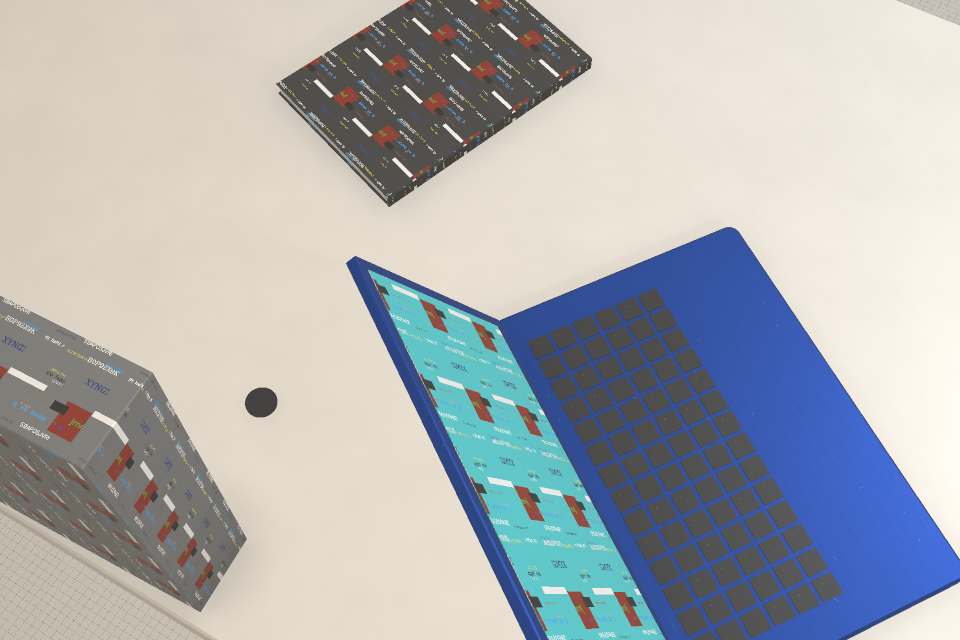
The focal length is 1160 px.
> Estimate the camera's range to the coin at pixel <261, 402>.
~86.8 centimeters
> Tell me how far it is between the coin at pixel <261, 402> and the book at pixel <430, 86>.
~31.5 centimeters
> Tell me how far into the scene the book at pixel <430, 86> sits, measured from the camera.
~99.6 centimeters
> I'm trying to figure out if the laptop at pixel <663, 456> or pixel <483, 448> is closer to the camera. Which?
Pixel <483, 448>
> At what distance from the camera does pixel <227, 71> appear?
~102.0 centimeters
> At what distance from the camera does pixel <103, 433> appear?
~56.4 centimeters
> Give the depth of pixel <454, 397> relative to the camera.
~71.8 centimeters
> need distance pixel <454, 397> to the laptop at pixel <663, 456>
~19.7 centimeters
